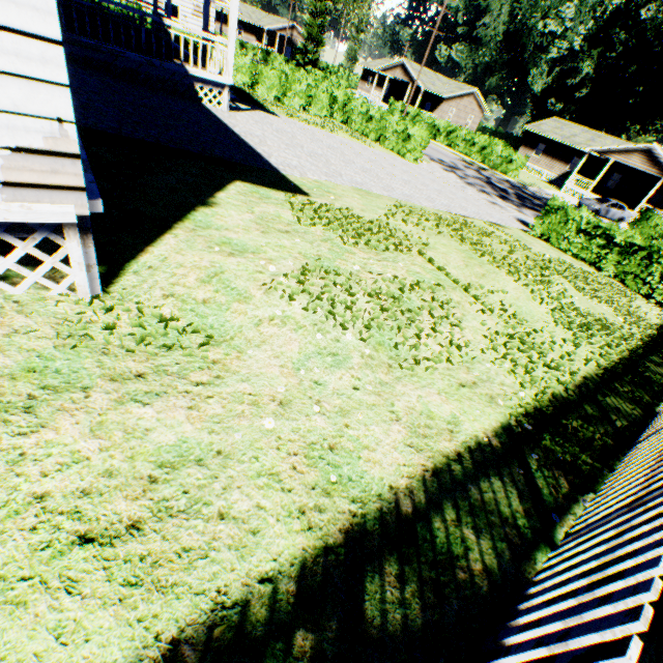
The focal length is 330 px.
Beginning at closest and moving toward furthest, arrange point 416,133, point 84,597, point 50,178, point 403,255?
point 84,597 → point 50,178 → point 403,255 → point 416,133

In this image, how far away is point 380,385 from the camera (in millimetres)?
3848

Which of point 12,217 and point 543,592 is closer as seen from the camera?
point 543,592

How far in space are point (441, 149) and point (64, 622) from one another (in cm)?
4120

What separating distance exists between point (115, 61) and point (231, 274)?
1018cm

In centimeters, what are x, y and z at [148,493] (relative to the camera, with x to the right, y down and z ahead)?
(-120, 107, 218)

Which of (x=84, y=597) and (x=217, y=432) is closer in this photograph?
(x=84, y=597)

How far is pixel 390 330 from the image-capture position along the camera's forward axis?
4402mm

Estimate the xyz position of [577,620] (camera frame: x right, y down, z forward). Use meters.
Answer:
(1.21, 1.42, 1.63)

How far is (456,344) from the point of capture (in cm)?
488

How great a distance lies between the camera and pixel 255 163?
25.4 feet

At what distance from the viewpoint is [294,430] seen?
295cm

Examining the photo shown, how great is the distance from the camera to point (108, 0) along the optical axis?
8.62 meters

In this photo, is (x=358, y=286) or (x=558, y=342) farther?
(x=558, y=342)

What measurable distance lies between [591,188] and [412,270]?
143ft

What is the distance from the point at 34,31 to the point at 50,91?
0.31m

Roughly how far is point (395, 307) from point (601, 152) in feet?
149

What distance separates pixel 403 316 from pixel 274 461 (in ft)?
9.18

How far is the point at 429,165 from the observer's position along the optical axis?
24500mm

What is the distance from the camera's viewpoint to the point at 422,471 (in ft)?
10.1

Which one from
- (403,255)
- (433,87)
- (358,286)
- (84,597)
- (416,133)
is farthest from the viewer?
(433,87)

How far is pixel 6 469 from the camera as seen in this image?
2043 millimetres

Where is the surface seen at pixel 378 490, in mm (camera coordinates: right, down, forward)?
(392, 1324, 2760)
